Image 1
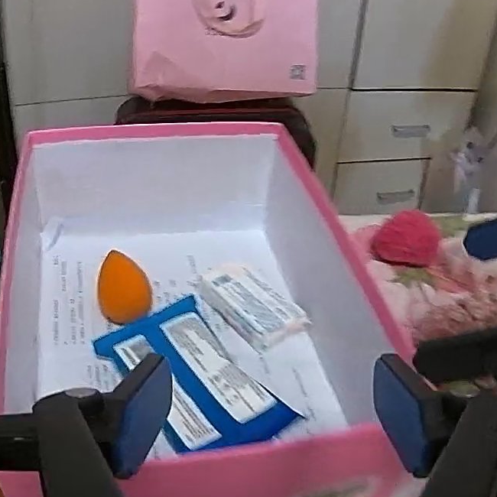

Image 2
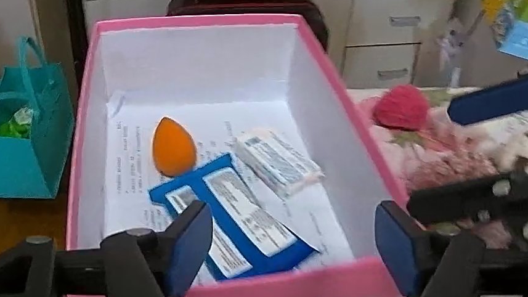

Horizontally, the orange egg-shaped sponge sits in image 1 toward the left.
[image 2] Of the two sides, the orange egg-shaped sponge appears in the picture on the left.
